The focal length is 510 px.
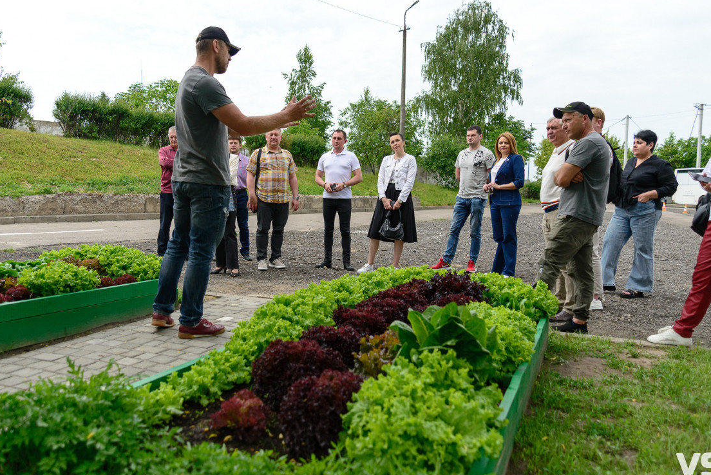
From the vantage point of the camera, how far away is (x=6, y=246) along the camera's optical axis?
372 inches

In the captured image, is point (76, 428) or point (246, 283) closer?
point (76, 428)

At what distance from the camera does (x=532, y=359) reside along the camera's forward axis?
10.3 ft

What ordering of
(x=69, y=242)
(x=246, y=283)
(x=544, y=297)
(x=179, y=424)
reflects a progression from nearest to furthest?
(x=179, y=424)
(x=544, y=297)
(x=246, y=283)
(x=69, y=242)

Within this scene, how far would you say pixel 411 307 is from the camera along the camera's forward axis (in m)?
3.84

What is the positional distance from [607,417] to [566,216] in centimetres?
209

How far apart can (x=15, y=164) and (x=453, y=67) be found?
34502 millimetres

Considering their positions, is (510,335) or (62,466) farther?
(510,335)

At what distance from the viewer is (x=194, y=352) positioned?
3.92 meters

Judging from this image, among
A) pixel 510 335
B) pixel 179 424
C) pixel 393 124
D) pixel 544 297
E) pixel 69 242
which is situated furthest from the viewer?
pixel 393 124

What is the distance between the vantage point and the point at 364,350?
9.39 feet

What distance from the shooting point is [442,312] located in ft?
8.88

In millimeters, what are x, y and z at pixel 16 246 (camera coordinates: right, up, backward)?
(-6274, -164, -9520)

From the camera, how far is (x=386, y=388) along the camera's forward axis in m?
2.06

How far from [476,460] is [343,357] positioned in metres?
1.19

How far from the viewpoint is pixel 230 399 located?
2.31 m

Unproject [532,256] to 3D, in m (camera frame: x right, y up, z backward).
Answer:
(3.64, -0.40, -10.30)

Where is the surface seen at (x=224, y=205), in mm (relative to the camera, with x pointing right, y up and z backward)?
(-1085, 268, -4216)

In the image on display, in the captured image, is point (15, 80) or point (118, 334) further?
point (15, 80)

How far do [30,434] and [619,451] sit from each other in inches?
103

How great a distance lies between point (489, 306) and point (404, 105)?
2120cm

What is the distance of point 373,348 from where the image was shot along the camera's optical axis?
9.21 feet

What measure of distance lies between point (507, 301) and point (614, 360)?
35.3 inches
